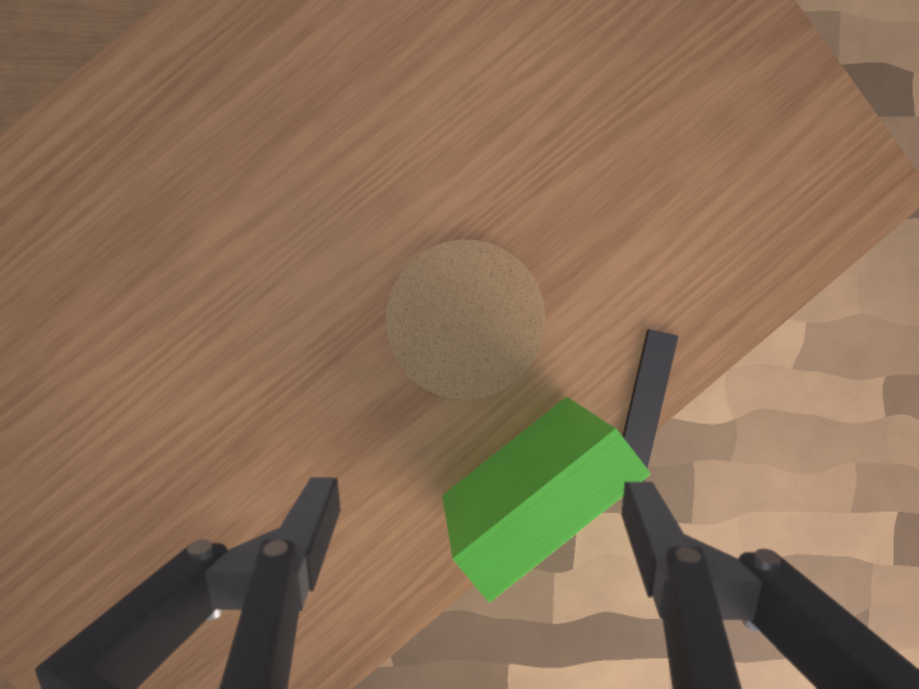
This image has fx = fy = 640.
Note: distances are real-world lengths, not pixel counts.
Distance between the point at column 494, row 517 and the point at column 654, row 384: 5.8 inches
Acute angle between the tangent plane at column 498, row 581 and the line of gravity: 90 degrees
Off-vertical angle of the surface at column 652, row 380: 90 degrees
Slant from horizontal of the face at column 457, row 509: 90 degrees
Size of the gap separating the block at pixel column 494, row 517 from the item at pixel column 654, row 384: 0.7 inches
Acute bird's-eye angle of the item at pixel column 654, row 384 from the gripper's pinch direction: 78 degrees
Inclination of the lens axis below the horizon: 84 degrees
